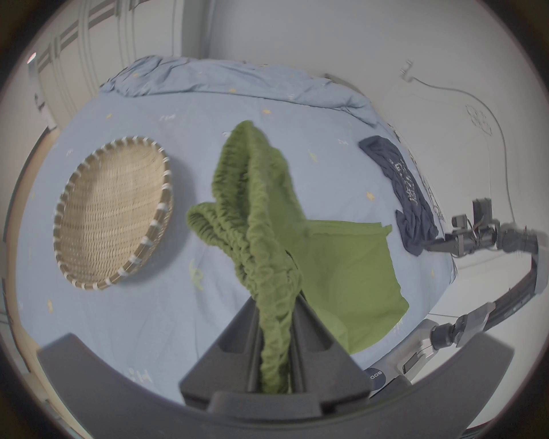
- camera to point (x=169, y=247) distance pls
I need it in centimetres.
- Point (x=169, y=247) sits about 22.5 centimetres away.
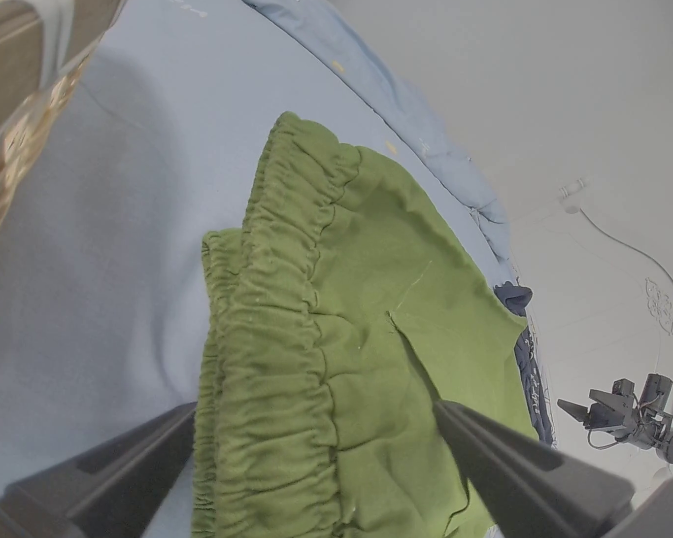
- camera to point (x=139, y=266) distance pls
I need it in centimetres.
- Point (x=139, y=266) sits about 7.6 centimetres away.
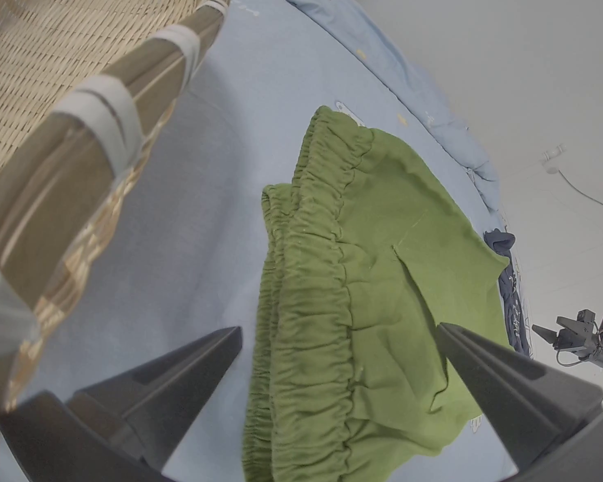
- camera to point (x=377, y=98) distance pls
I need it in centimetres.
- Point (x=377, y=98) sits about 30.6 centimetres away.
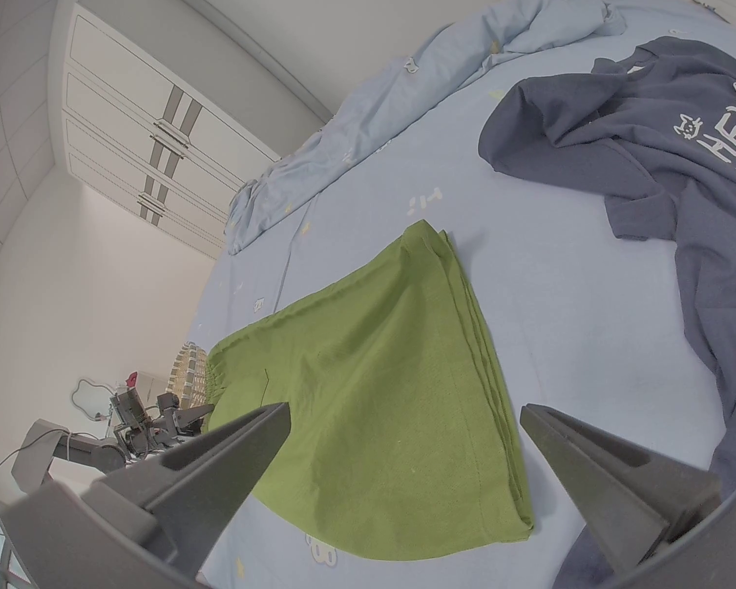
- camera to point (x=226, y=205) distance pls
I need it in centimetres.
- Point (x=226, y=205) sits about 152.7 centimetres away.
